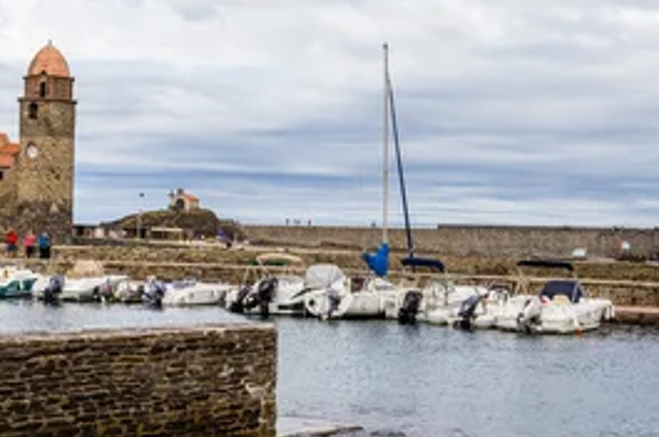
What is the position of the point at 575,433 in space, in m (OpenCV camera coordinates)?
(4.58, 4.02, 21.59)

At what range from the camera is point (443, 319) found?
46.9 meters

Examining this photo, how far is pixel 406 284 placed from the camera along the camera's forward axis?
58.4 metres

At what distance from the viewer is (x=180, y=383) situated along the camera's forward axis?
16885 millimetres

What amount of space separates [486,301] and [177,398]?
31522 mm

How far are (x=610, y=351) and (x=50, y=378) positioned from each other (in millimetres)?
26273

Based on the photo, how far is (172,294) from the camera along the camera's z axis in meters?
54.9

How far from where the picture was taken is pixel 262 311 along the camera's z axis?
51888mm

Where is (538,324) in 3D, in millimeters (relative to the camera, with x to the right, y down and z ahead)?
(7977, 4066, 44373)

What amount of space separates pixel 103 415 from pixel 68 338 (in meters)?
1.26

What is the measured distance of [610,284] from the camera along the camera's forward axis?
53.4 metres

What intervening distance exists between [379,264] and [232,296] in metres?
7.76

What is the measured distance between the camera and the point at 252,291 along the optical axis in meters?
52.0

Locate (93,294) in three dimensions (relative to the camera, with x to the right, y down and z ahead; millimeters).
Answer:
(-12078, 3892, 58455)

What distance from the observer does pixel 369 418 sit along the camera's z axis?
2261 cm

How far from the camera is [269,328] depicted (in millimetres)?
18185

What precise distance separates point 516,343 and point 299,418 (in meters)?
20.1

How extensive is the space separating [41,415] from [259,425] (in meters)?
4.21
